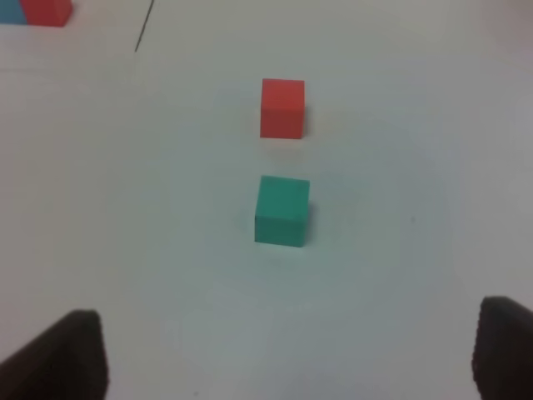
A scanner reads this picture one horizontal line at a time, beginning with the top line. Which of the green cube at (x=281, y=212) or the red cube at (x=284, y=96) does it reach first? the red cube
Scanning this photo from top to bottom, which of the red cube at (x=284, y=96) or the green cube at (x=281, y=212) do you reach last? the green cube
